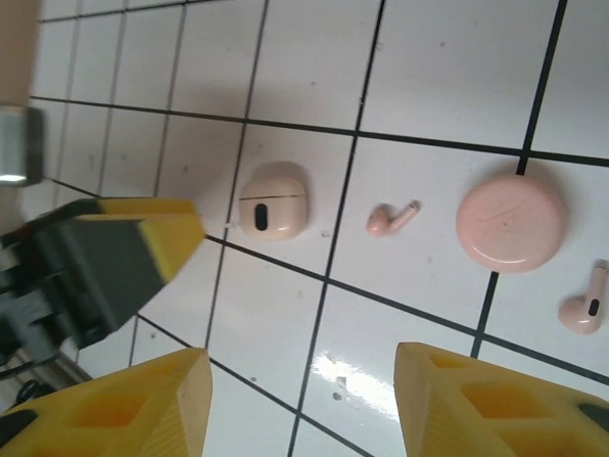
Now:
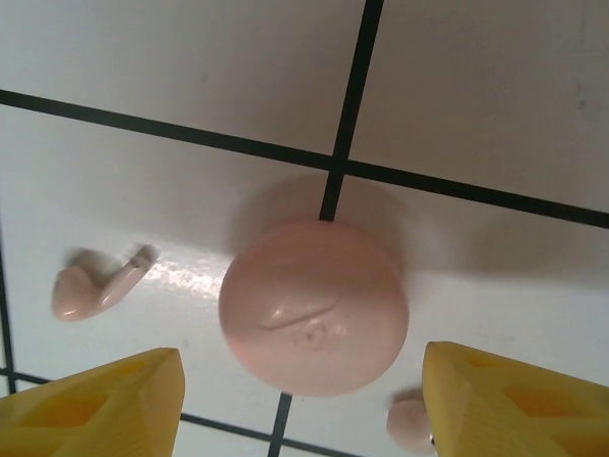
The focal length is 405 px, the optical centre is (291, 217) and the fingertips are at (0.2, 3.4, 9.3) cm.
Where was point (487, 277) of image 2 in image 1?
out of view
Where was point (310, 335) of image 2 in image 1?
[505, 223]
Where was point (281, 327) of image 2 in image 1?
[489, 219]
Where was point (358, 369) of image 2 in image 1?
[533, 246]
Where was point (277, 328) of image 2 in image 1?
[487, 220]
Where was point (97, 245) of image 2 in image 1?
[391, 201]
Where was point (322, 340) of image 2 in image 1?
[512, 226]
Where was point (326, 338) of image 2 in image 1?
[514, 225]
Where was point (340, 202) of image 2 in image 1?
[527, 168]
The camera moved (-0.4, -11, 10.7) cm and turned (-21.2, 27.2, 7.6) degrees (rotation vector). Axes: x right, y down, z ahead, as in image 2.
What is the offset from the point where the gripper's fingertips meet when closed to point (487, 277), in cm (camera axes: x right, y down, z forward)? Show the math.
Match in image 1: out of view, so can't triangulate
Depth ≈ 10.9 cm
Right of the camera = (x − centre x) × depth / focal length = (487 − 291) × 10.9 / 405 = 5.3 cm
Down from the camera = (y − centre y) × depth / focal length = (277 − 217) × 10.9 / 405 = 1.6 cm
From the fingertips = (right, down, depth) − fingertips = (5.3, 1.6, 10.9) − (0.2, 3.4, 9.3) = (5.1, -1.8, 1.6) cm
Between the fingers? no
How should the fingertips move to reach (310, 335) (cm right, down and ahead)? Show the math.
Match in image 1: (505, 223)
Lens distortion: small
Without the rotation = (505, 223) rotated by (21.2, -27.2, -7.6) degrees = (290, 58)
Shift in y = 58 − 335 = -277 px
Pixels from centre = 58 − 217 = -159 px
Depth = (focal length × move down − pixels from centre × move ahead) / shift = (405 × (-11) − (-159) × 10.7) / (-277) = (-4455 − (-1701.3)) / (-277) = -2753.7 / (-277) = 9.9 cm
Right of the camera = (x − centre x) × depth / focal length = (310 − 291) × 9.9 / 405 = 0.5 cm
Down from the camera = (y − centre y) × depth / focal length = (335 − 217) × 9.9 / 405 = 2.9 cm
From the fingertips = (right, down, depth) − fingertips = (0.5, 2.9, 9.9) − (0.2, 3.4, 9.3) = (0.3, -0.5, 0.6) cm
Between the fingers? maybe
